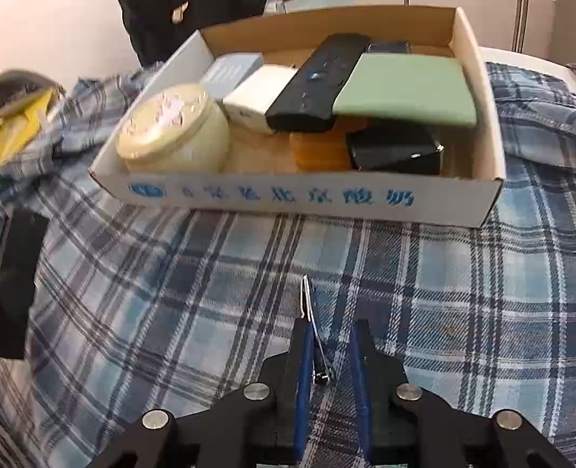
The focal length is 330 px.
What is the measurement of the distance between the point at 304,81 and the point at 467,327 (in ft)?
0.53

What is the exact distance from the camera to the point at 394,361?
9.1cm

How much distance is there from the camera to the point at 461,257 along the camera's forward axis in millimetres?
139

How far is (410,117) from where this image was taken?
0.467ft

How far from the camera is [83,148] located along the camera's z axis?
28.7 centimetres

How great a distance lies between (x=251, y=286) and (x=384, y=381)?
0.09m

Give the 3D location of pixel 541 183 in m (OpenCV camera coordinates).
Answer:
(0.143, -0.030, 0.145)

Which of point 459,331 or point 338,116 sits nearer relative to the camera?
point 459,331

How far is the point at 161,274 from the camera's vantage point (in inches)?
7.08

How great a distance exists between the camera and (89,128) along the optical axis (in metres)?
0.29

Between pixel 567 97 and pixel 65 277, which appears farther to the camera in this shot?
pixel 65 277

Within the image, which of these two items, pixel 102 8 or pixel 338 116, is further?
pixel 102 8

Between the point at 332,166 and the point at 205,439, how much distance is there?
152mm

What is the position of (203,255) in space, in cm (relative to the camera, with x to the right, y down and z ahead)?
(-4.7, 1.2, 18.0)

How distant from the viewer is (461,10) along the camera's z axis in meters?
0.18

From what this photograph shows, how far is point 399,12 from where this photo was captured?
8.21 inches

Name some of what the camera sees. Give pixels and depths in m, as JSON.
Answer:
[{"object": "open cardboard box", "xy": [302, 197], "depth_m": 0.156}]

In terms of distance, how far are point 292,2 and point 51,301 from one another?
3.08 meters
